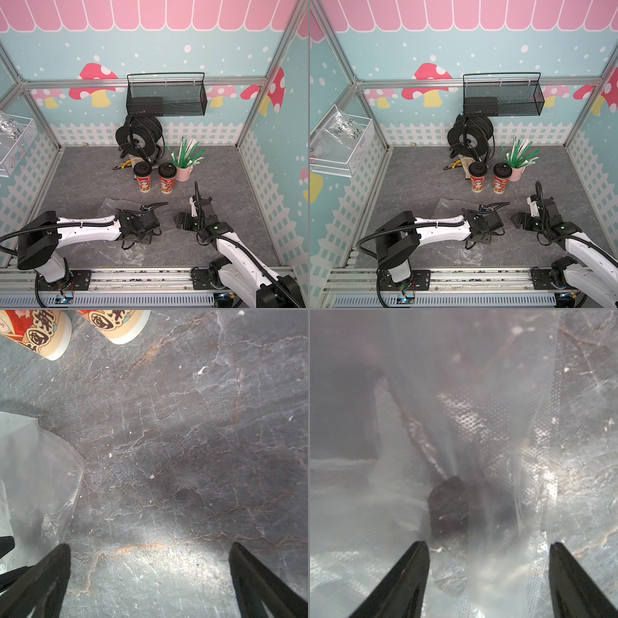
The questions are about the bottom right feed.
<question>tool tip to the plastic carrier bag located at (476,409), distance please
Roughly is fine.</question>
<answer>That's about 6 centimetres.</answer>
